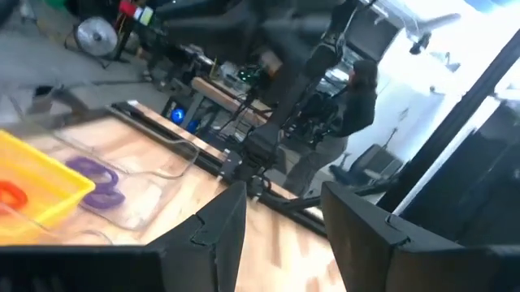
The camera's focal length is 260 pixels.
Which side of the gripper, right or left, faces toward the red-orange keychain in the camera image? left
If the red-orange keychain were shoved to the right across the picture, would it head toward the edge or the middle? the middle
